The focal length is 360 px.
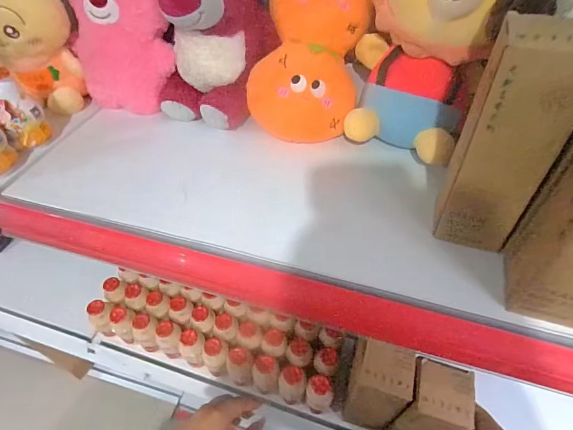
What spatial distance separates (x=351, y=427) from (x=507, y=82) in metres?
0.546

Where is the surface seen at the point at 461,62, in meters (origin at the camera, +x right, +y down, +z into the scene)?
(0.197, -0.171, 0.409)

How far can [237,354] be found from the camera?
601 mm

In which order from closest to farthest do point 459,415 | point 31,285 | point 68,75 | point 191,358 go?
point 459,415, point 68,75, point 191,358, point 31,285

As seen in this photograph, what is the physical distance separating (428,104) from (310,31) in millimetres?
178

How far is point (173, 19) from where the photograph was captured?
45.4 centimetres

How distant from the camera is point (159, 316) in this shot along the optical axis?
2.177 ft

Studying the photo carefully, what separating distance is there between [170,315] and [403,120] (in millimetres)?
512

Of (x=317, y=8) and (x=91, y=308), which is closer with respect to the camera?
(x=317, y=8)

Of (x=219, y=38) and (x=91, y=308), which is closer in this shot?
(x=219, y=38)

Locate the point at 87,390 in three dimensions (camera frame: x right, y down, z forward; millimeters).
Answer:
(-753, 665, 1377)

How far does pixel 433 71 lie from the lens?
43.1 centimetres

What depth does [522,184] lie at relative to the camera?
0.315 m

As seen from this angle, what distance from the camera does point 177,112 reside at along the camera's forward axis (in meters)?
0.550

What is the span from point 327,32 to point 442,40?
0.143 metres

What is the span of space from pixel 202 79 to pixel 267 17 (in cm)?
12.5

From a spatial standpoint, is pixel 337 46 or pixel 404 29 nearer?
pixel 404 29

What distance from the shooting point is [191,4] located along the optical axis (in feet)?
1.418

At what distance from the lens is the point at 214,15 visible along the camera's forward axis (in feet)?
1.488

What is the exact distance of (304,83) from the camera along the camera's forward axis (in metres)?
0.458

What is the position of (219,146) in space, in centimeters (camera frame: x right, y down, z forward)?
(-10.1, -10.3, 54.7)

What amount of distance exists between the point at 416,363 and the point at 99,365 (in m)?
1.222

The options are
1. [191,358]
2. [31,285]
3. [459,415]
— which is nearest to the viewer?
[459,415]
